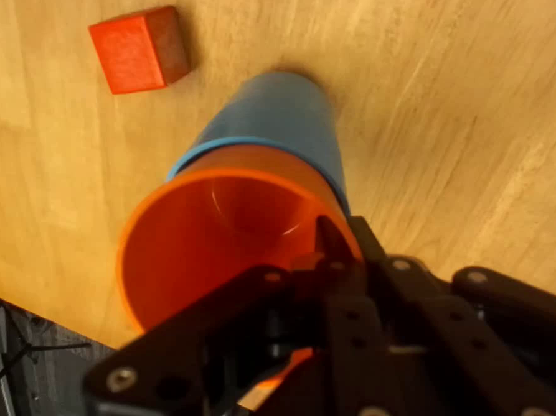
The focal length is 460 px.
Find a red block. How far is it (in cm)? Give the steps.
Location: (137, 40)
Opposite edges: (100, 62), (181, 42)
Apparent span = sqrt((181 - 100)**2 + (62 - 42)**2) = 83 px
Physical span ~ 4.4 cm
Depth = focal length * physical span / apparent span = 460 * 4.4 / 83 = 24.4 cm
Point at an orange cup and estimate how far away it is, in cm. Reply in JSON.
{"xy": [226, 221], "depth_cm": 20.9}
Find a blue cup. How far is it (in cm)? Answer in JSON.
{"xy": [276, 115], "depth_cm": 17.1}
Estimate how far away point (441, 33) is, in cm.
20.5
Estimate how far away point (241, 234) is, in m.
0.211
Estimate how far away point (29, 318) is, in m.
1.745
